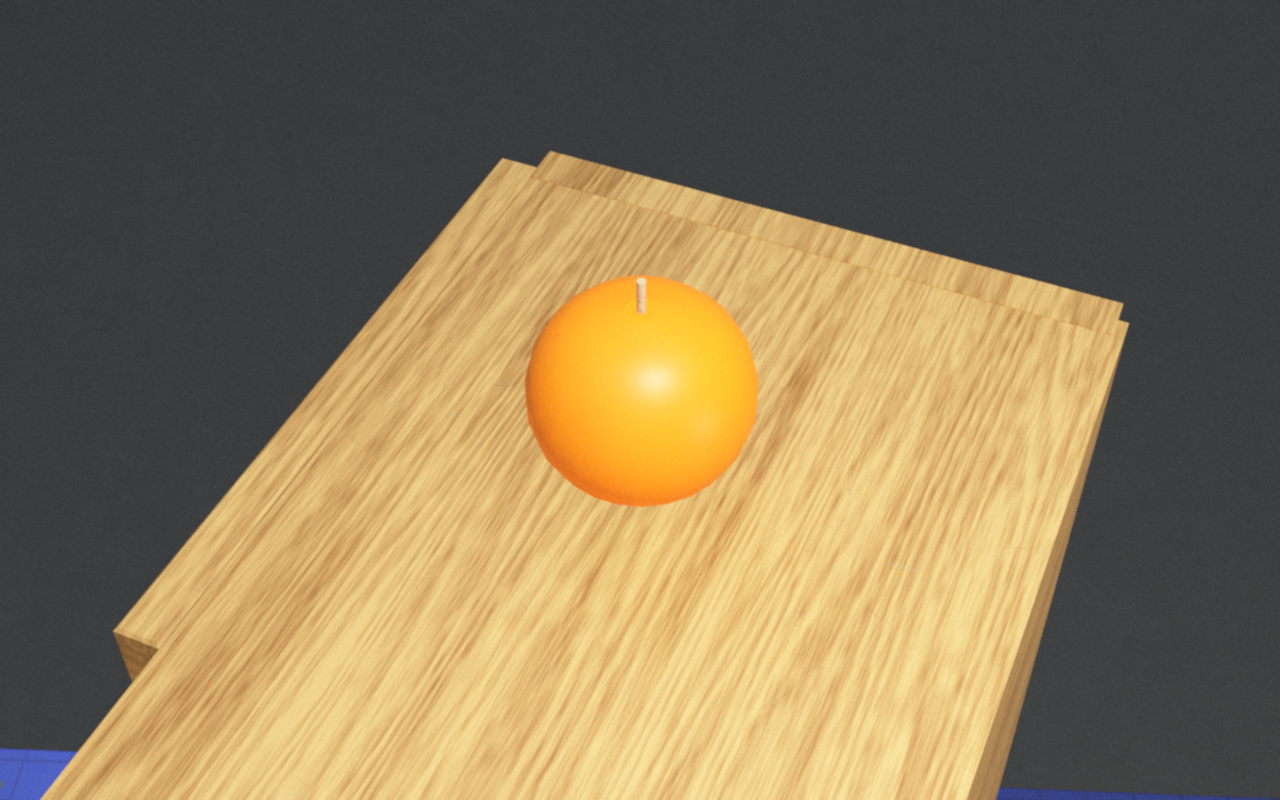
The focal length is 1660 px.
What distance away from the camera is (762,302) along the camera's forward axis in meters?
0.520

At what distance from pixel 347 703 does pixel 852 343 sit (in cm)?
19.1

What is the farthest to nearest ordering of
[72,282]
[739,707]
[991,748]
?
1. [72,282]
2. [991,748]
3. [739,707]

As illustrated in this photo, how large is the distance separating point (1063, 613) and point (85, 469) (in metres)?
1.211

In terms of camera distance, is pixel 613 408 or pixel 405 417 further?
pixel 405 417

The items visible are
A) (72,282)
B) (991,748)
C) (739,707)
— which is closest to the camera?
(739,707)

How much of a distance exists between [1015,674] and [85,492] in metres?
1.779

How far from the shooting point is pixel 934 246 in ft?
7.843

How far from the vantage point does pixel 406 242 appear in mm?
2400

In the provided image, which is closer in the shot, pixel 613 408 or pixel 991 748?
pixel 613 408

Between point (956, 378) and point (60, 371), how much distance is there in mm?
1923

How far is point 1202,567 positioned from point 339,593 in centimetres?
171.0

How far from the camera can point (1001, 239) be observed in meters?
2.401

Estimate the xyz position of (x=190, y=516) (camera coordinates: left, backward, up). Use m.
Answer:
(0.551, -2.030, -0.143)

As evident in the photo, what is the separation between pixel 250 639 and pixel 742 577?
0.425ft

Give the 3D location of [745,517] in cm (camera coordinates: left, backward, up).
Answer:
(-2.9, -45.7, -3.2)

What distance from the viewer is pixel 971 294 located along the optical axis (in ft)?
1.711

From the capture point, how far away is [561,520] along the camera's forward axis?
45.6 cm

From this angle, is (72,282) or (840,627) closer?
(840,627)

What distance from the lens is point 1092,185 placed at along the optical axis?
2491 millimetres

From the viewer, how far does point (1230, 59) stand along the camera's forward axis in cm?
272.8

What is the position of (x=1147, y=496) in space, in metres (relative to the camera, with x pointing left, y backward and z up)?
(-0.628, -2.049, -0.119)

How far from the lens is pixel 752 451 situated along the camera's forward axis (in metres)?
0.475
